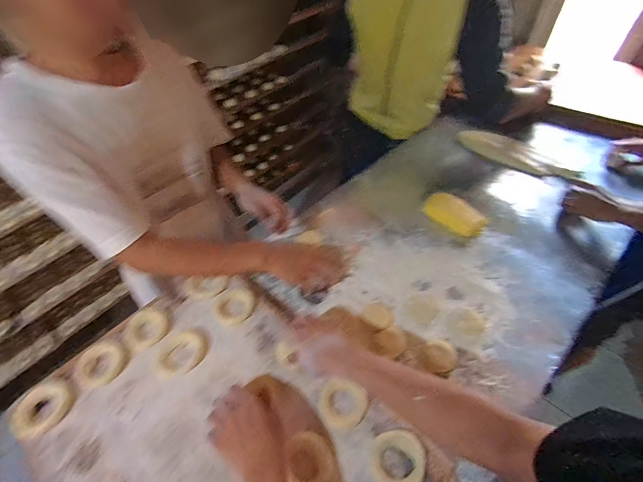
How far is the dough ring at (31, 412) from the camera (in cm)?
52.5
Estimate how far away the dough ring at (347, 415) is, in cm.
51.4
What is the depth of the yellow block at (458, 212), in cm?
81.5
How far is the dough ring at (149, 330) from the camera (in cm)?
62.3
